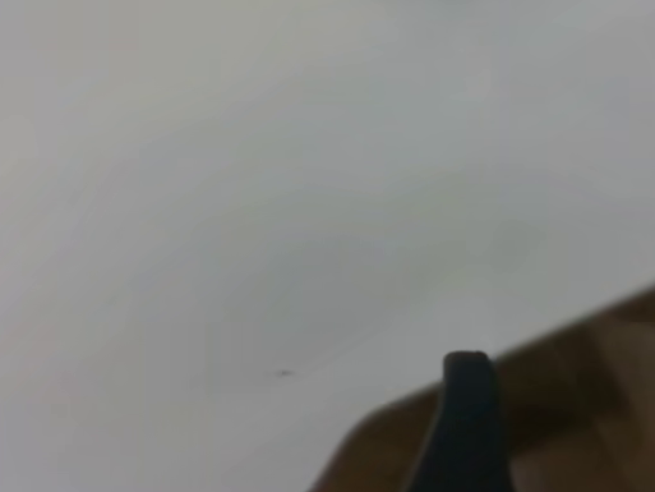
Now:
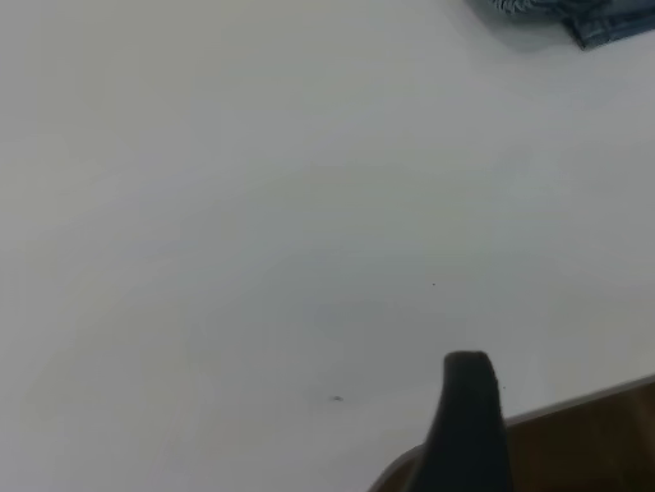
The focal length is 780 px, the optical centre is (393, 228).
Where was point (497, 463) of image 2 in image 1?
on the gripper
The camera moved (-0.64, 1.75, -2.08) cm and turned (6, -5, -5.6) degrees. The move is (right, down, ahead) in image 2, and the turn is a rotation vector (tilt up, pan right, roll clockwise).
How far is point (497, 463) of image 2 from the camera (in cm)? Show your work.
Same point in image 1: it moves with the camera, so can't triangulate
Depth by eye ≈ 9.4 cm
